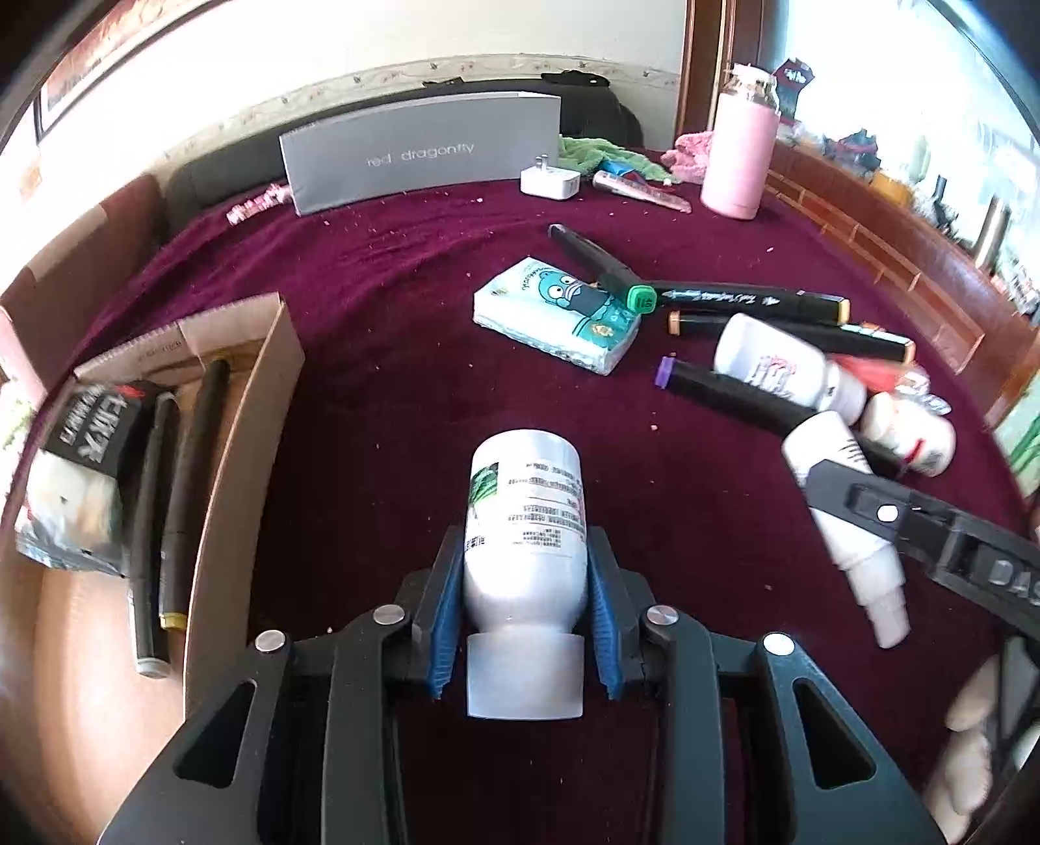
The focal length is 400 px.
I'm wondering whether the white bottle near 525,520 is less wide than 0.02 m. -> no
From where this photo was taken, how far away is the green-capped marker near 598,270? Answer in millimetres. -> Somewhere near 193 mm.
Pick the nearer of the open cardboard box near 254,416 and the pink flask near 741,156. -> The open cardboard box sits closer.
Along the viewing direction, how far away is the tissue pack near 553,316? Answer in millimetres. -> Close to 175 mm.
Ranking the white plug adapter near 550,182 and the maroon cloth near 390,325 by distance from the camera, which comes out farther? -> The white plug adapter is more distant.
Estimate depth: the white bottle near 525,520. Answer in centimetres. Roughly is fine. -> The camera is 10 cm from the white bottle near 525,520.
